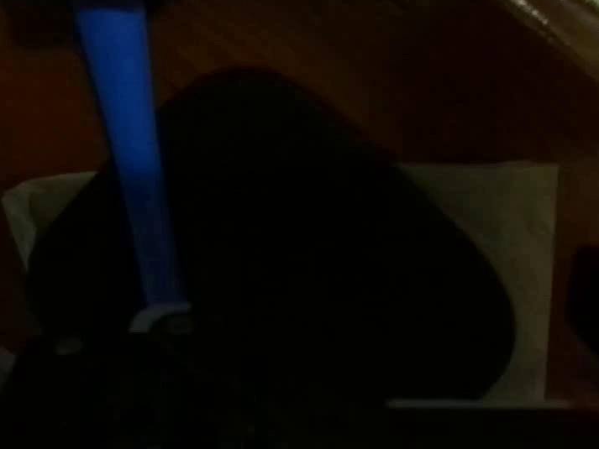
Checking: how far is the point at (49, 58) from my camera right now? 21.6 cm
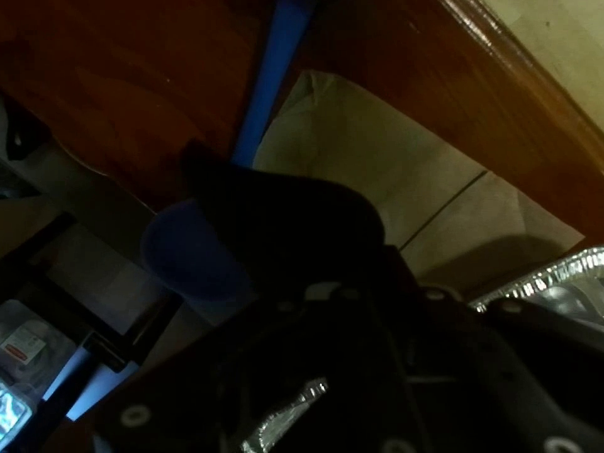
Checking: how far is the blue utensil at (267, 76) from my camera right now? 28.3 cm
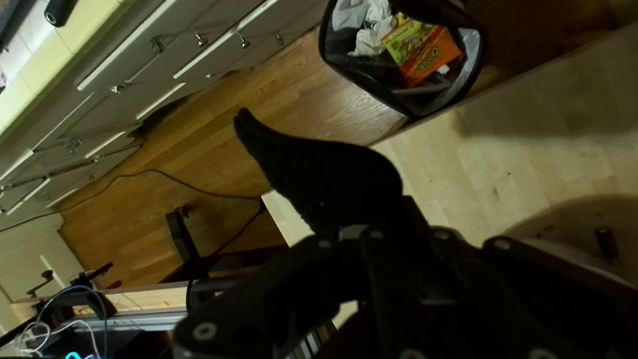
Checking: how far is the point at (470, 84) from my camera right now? 76.0 cm
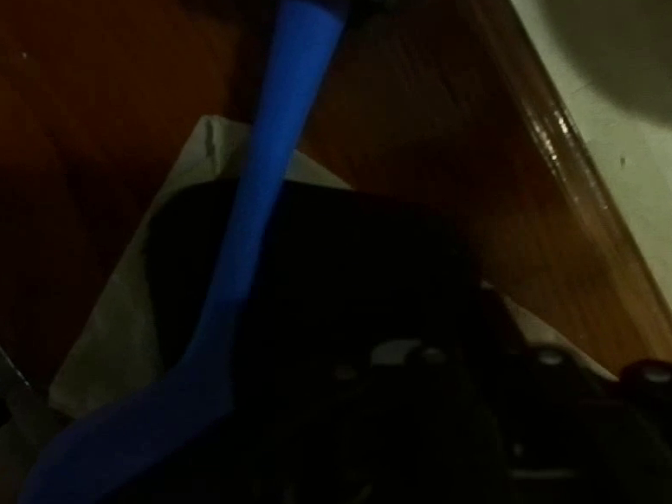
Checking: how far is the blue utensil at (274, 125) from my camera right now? 19.3 cm
